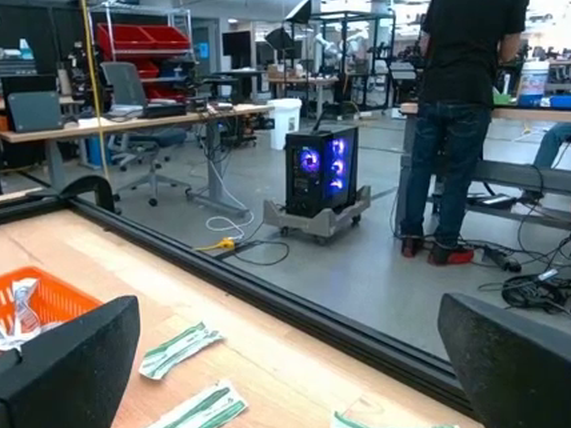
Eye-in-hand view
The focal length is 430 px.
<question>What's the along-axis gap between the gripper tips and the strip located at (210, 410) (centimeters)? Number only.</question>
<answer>16.1</answer>
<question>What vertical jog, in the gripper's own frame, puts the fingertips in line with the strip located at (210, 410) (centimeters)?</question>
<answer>18.0 down</answer>
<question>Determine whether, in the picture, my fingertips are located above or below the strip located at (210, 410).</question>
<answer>above</answer>
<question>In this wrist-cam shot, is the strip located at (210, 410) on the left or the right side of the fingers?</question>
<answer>left</answer>
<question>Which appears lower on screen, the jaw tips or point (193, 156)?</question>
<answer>the jaw tips</answer>
